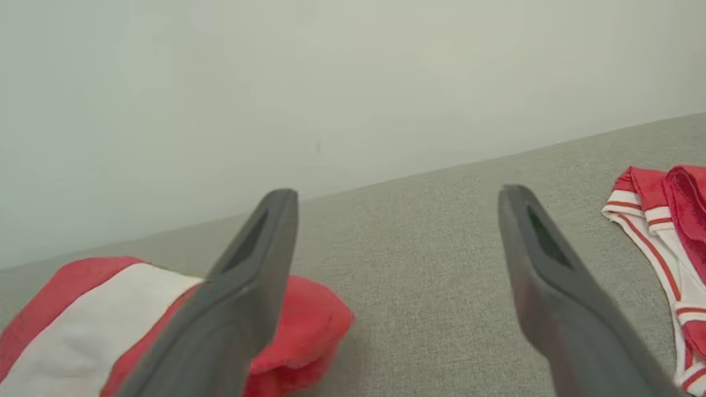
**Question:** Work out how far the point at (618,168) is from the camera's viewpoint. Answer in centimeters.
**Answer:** 40

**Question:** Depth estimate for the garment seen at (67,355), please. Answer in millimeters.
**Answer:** 228

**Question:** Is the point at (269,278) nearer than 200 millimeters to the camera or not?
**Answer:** yes

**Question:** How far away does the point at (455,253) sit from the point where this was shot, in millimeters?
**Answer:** 357

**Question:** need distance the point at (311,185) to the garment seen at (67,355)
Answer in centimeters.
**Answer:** 48

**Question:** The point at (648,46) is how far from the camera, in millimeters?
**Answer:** 569

